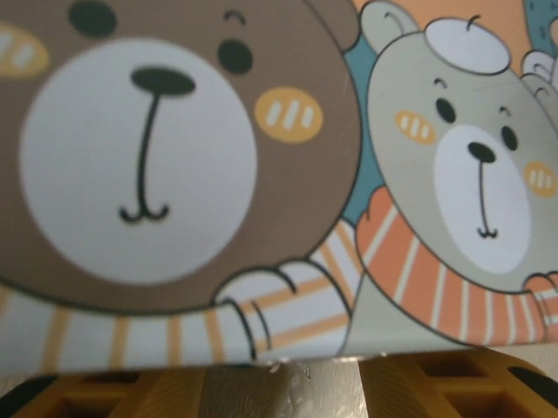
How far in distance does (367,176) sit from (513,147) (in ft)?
0.106

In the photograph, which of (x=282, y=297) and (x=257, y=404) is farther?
(x=257, y=404)

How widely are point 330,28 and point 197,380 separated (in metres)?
0.083

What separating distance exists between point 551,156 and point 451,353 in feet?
0.143

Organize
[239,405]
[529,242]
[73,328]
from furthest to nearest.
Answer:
[239,405]
[529,242]
[73,328]

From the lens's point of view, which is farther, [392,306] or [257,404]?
[257,404]

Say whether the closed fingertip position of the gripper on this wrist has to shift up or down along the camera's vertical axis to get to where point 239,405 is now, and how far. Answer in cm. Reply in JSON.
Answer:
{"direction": "down", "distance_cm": 2.4}

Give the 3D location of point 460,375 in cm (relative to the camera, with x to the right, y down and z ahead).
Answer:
(3.8, 3.5, 6.9)

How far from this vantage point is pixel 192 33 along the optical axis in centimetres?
4.5

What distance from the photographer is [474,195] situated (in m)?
0.054

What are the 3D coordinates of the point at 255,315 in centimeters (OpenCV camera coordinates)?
(-0.2, 1.3, 3.9)

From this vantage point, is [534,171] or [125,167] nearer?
[125,167]

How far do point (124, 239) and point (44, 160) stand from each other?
0.040 ft

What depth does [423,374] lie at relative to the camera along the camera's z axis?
0.200ft

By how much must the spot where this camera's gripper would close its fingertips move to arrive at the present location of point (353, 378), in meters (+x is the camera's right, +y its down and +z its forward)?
(0.025, 0.024, 0.020)

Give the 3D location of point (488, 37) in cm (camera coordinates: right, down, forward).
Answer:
(4.2, -3.3, 6.6)

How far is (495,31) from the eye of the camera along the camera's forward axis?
0.067m

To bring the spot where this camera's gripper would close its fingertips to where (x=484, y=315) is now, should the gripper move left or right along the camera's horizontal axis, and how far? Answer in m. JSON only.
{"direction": "right", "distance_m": 0.029}

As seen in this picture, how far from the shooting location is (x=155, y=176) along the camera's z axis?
4.0 cm

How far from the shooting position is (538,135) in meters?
0.063

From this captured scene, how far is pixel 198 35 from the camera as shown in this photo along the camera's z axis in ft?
0.149

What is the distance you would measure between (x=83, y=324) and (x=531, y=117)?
0.080 metres

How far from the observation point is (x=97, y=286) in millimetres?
36

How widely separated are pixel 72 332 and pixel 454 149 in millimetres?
58

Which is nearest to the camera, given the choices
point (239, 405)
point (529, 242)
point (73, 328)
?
point (73, 328)

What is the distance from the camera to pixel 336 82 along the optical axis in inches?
2.00

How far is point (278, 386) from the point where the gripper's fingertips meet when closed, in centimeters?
2.4
